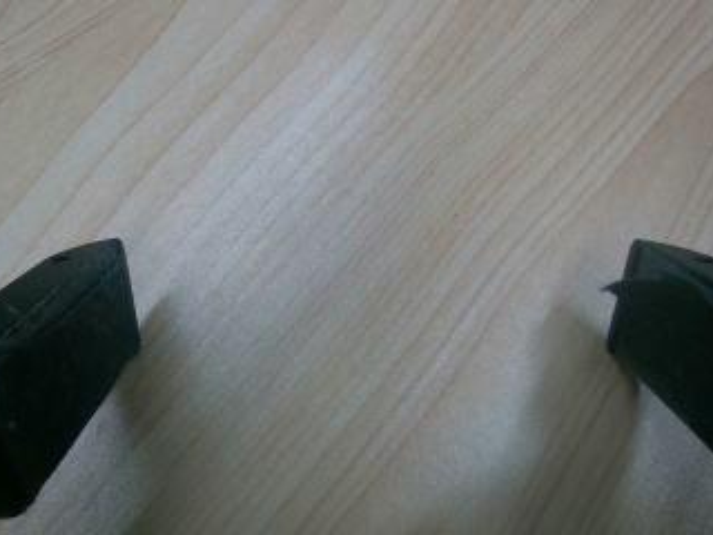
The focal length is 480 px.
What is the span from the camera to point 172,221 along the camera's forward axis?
4.09 inches

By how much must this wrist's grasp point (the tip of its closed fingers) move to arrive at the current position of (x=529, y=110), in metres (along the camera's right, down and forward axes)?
(0.036, -0.045, 0.006)

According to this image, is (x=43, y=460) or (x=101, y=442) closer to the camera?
(x=43, y=460)

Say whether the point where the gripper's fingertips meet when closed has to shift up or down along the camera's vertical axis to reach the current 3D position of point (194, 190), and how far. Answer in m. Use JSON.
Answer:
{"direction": "up", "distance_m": 0.024}

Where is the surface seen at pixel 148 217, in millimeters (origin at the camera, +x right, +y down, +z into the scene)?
(-46, -11, 104)

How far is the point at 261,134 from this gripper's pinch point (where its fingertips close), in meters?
0.047

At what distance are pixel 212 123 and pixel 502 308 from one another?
3.09 inches

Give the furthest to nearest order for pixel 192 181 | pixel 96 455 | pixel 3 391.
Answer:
pixel 192 181, pixel 96 455, pixel 3 391

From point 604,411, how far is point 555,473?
16 millimetres

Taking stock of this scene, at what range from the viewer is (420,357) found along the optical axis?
3.81 inches

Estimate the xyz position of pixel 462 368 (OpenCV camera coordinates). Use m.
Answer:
(0.021, 0.020, 0.096)

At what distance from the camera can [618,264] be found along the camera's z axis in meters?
0.106

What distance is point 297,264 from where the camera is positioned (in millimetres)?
102

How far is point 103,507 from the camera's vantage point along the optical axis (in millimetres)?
84

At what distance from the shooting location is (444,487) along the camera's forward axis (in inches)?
3.47

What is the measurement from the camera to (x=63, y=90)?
0.380 ft

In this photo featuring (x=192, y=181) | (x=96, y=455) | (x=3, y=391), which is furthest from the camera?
(x=192, y=181)

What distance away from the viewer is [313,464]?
0.291 ft

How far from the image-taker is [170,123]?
113 mm

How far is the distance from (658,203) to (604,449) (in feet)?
0.186

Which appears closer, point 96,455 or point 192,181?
point 96,455

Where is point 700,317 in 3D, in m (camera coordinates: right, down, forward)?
(0.049, 0.007, 0.070)

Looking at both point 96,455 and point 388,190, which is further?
point 388,190

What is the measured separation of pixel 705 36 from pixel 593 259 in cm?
7.5

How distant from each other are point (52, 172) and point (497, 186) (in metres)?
0.102

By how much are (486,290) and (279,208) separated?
48mm

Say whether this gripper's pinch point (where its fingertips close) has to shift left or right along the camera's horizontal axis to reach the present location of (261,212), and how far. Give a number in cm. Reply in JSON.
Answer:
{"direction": "left", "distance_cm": 2.7}
